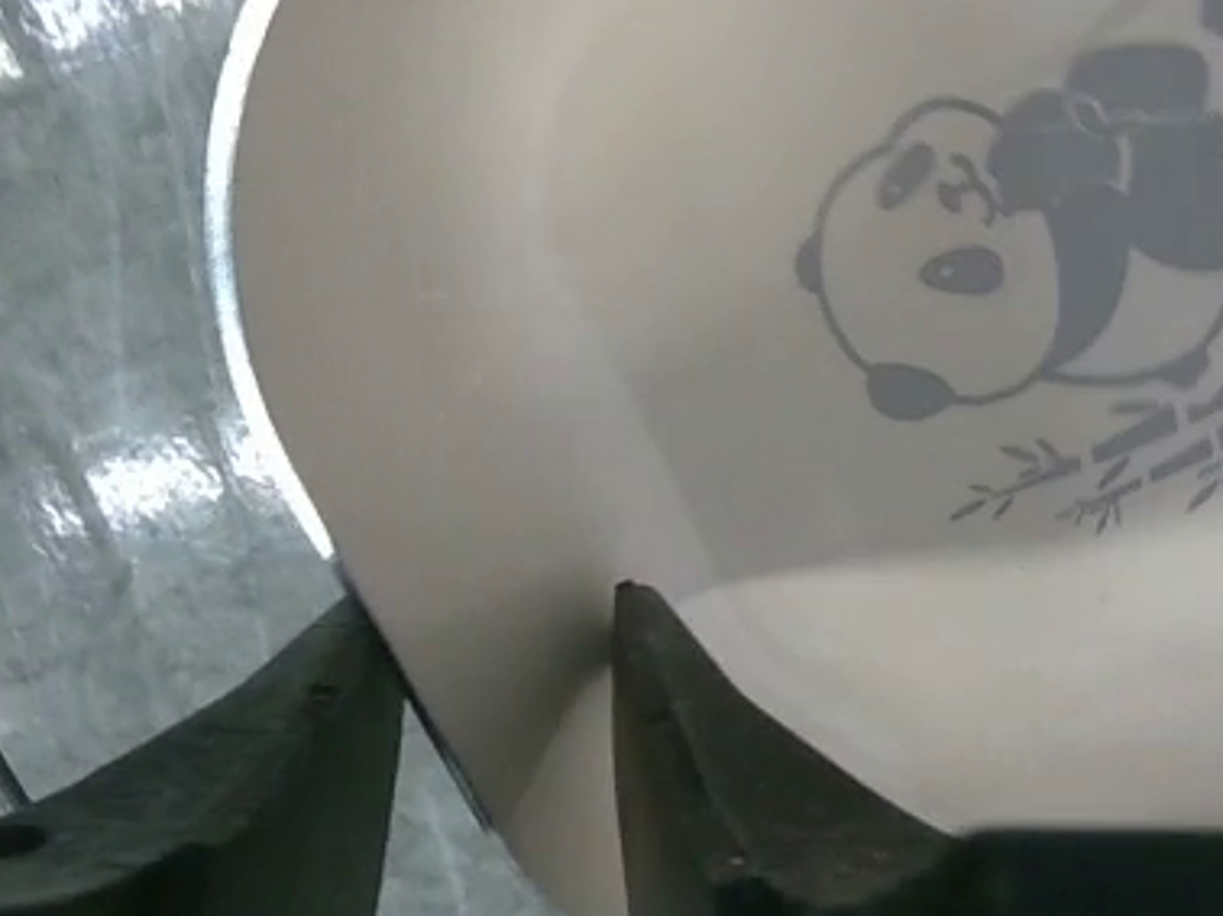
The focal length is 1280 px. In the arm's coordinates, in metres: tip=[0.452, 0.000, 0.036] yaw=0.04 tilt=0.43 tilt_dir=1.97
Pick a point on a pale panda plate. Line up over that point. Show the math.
Pale panda plate: at (894, 173)
Where the gripper would land: (503, 614)
Offset right in the picture ≈ 0.039 m
Offset up in the picture ≈ 0.049 m
Picture right, in the arm's axes = (cos(yaw), sin(yaw)) = (cos(0.04), sin(0.04)) = (0.999, 0.040)
Picture up, in the arm's axes = (-sin(yaw), cos(yaw)) = (-0.040, 0.999)
Move = offset right × picture right + offset up × picture up = 0.039 × (0.999, 0.040) + 0.049 × (-0.040, 0.999) = (0.037, 0.051) m
Goal = tip + move = (0.452, 0.000) + (0.037, 0.051) = (0.489, 0.051) m
Length of the move = √(0.037² + 0.051²) = 0.063 m
Lined up before moving (within 0.02 m)? 0.063 ≥ 0.02, so no
